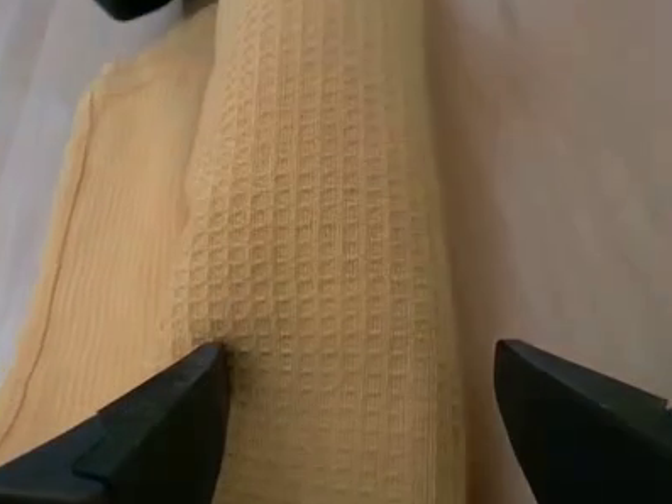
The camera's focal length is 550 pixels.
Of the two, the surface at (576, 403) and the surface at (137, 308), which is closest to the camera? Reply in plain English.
Comparing how far the surface at (576, 403) and the surface at (137, 308) are from the camera, the nearer is the surface at (576, 403).

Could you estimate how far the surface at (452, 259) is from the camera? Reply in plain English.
From the viewpoint of this photo, the surface at (452, 259) is 6.1 inches away.

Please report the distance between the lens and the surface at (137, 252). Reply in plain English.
The distance between the lens and the surface at (137, 252) is 8.2 inches.

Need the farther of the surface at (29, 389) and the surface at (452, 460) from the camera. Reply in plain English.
Of the surface at (29, 389) and the surface at (452, 460), the more remote from the camera is the surface at (29, 389).

